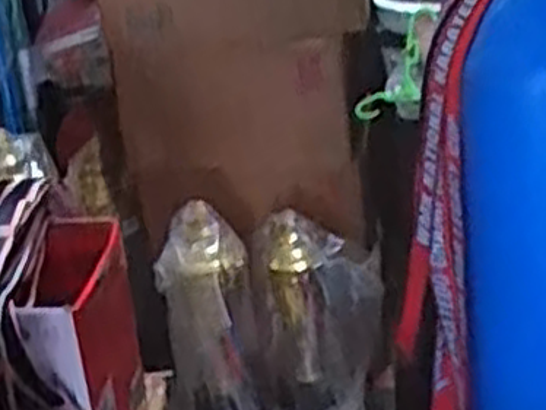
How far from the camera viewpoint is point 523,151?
602mm

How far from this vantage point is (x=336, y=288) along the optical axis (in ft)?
6.462

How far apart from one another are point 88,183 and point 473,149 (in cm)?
150.3

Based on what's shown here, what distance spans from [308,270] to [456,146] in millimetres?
1289

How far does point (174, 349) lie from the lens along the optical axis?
6.564 feet

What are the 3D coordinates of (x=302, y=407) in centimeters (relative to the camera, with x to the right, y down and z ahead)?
(5.9, 40.2, 206.1)

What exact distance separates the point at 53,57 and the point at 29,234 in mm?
960

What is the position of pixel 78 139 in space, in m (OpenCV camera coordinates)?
(-0.442, -0.149, 2.351)

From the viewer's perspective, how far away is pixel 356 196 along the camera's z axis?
2.026 m

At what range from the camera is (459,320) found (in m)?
0.699

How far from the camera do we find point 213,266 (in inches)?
74.30

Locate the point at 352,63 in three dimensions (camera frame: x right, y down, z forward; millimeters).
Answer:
(151, -269, 1968)

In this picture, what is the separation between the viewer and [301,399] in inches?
80.91

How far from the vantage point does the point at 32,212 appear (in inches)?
52.08

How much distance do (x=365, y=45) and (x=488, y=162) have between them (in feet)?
4.400

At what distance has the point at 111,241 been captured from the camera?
140.5 cm
